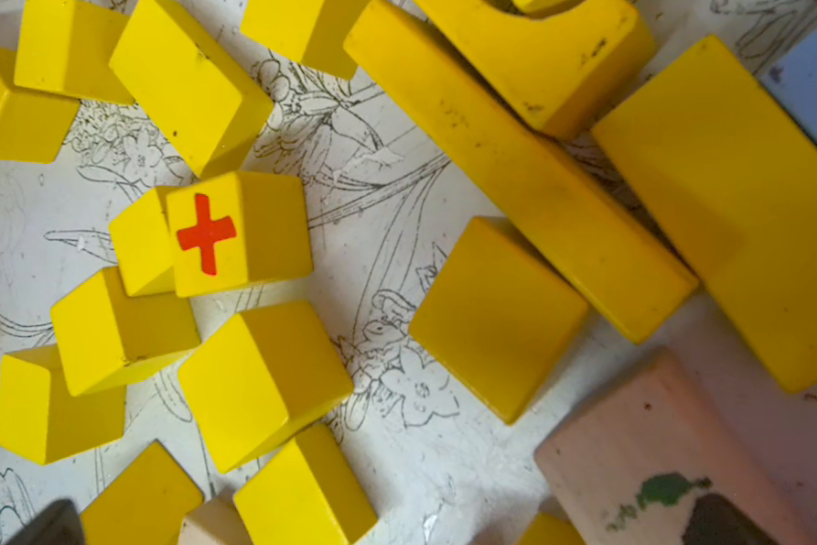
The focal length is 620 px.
how wide the yellow square block seen at [499, 319] is? (in centimetres) Tell me briefly.

3.0 cm or so.

